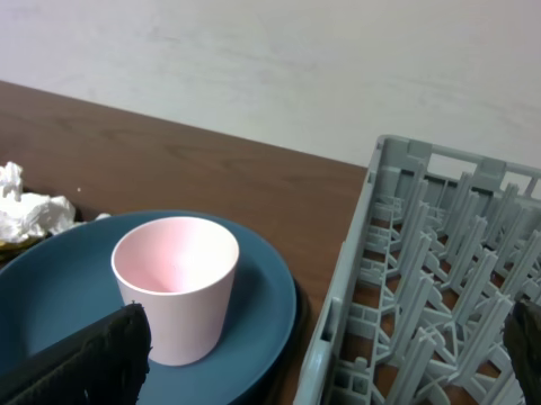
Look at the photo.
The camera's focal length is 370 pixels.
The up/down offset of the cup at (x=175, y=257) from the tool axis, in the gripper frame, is 8 centimetres down.
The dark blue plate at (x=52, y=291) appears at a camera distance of 27 centimetres.
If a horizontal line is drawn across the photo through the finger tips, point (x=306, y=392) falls below it.
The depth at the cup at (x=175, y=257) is 27 centimetres.
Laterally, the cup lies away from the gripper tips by 11 centimetres to the left.
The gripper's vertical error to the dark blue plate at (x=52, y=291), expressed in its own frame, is 10 centimetres down.
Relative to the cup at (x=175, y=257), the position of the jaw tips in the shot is lower.
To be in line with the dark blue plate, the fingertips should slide 20 centimetres to the left.
